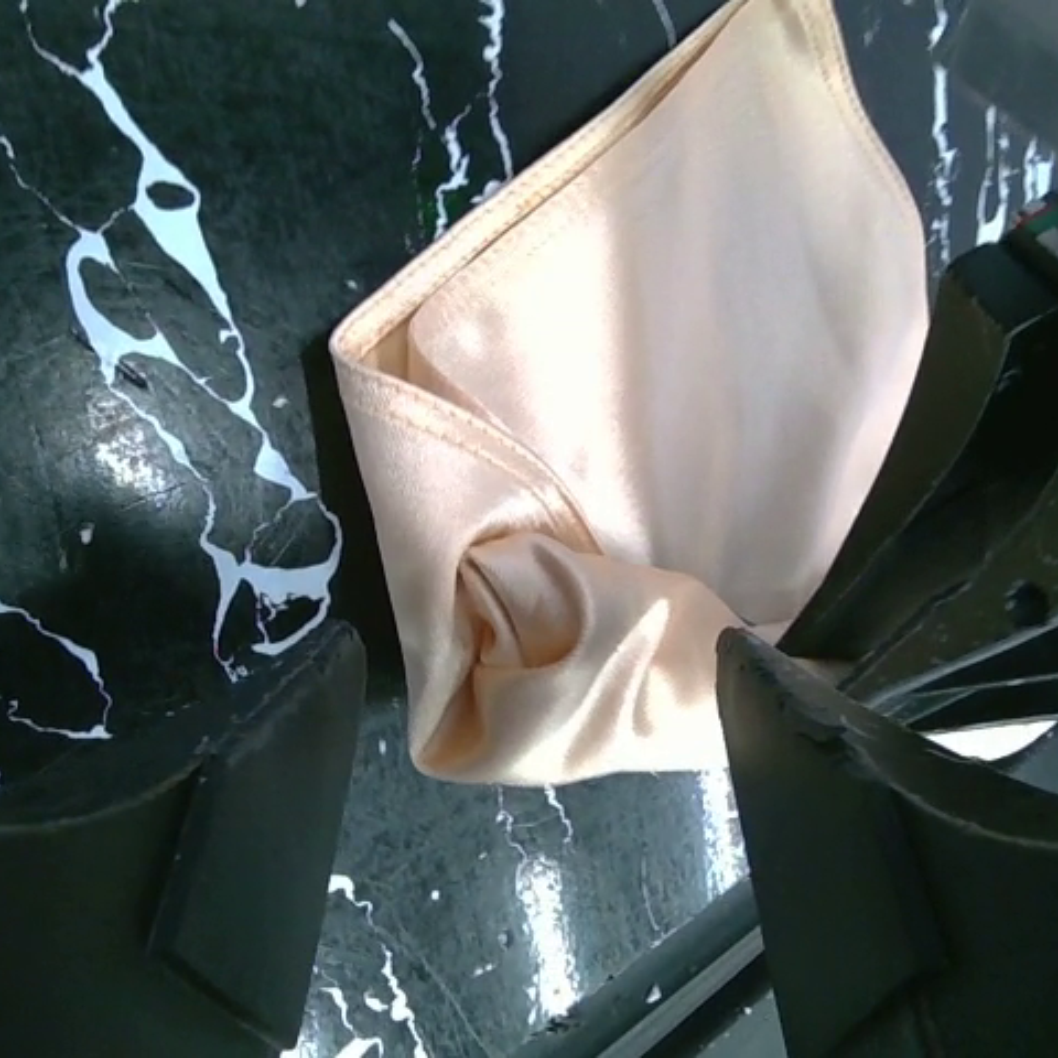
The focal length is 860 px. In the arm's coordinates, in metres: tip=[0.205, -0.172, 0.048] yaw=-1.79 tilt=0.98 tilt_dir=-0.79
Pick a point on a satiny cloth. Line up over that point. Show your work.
Satiny cloth: pixel (624, 397)
Where the gripper would land: (478, 629)
Offset right in the picture ≈ 0.053 m
Offset up in the picture ≈ 0.048 m
Picture right, in the arm's axes = (cos(yaw), sin(yaw)) = (cos(-1.79), sin(-1.79)) = (-0.217, -0.976)
Picture up, in the arm's axes = (-sin(yaw), cos(yaw)) = (0.976, -0.217)
Move = offset right × picture right + offset up × picture up = 0.053 × (-0.217, -0.976) + 0.048 × (0.976, -0.217) = (0.035, -0.062) m
New position = tip + move = (0.205, -0.172) + (0.035, -0.062) = (0.240, -0.234) m
Distance to move = √(0.035² + (-0.062)²) = 0.071 m
Lined up to begin with (within 0.02 m)? 0.071 ≥ 0.02, so no
